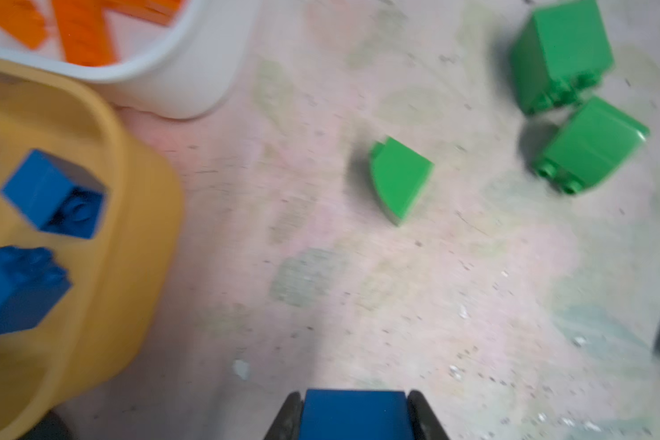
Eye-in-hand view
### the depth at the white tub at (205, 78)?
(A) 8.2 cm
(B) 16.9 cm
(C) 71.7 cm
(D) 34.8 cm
(B) 16.9 cm

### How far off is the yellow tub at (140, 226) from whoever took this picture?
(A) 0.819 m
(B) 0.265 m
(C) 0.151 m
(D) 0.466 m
(C) 0.151 m

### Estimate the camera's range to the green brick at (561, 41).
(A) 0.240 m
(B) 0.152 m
(B) 0.152 m

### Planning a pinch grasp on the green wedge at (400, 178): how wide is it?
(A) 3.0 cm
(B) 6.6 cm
(A) 3.0 cm

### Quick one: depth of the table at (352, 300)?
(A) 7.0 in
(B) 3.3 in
(A) 7.0 in

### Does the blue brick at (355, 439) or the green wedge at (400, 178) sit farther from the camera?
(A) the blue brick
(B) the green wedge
(B) the green wedge

